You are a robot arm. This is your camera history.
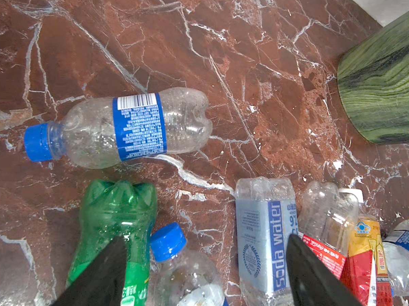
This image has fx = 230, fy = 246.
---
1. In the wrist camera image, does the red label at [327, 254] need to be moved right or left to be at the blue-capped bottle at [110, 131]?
Left
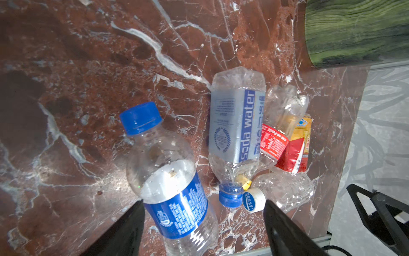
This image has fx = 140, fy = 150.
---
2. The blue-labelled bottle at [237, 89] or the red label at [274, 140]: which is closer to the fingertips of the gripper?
The blue-labelled bottle
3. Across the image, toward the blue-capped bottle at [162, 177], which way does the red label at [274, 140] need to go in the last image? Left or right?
Left
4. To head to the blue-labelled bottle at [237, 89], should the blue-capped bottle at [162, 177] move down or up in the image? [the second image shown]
Up
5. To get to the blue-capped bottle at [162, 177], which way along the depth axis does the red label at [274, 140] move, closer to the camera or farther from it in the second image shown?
Closer
